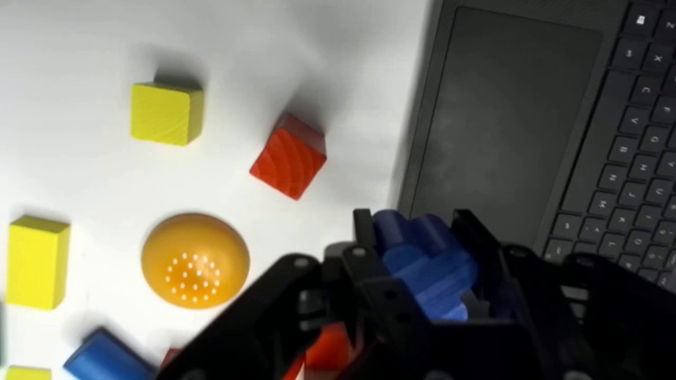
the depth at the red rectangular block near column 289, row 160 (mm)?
I'd say 190 millimetres.
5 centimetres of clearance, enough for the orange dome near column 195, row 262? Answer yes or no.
no
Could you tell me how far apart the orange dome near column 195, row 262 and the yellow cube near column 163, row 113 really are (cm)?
Looks like 9.7 centimetres.
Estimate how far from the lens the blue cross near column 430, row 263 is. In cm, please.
I'd say 13.9 centimetres.
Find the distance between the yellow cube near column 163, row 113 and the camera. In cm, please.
Looks like 20.7 centimetres.
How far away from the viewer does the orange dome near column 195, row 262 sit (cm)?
24.8 centimetres.
